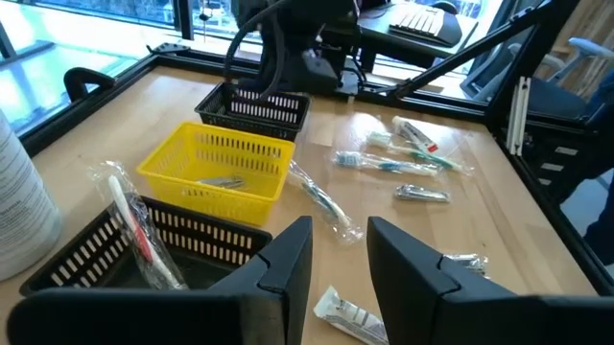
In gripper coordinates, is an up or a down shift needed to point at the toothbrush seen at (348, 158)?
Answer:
down
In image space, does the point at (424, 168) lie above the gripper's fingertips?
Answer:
Yes.
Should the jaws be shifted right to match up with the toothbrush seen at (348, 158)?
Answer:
Yes.
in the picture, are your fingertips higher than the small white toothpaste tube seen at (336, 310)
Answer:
Yes.
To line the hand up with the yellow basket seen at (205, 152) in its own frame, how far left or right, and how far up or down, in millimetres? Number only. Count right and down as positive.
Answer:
[-152, 59]
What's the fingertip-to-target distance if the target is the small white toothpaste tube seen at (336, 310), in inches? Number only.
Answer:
7.7
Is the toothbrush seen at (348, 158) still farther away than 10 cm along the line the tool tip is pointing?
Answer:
Yes.
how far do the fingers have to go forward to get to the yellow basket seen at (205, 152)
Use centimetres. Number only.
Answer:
30.8
